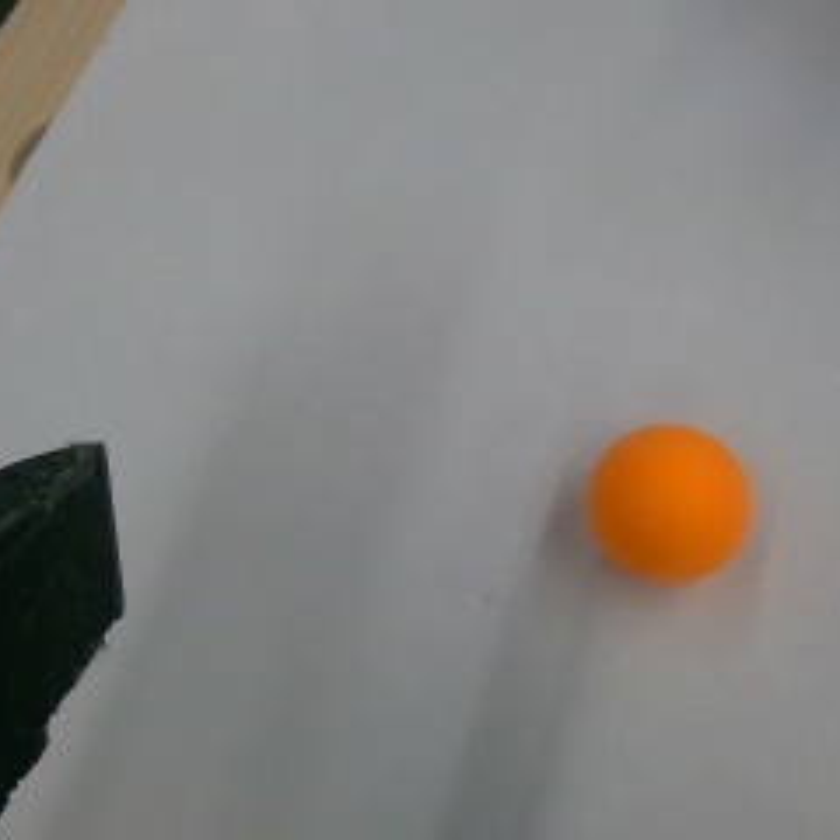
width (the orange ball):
4 centimetres
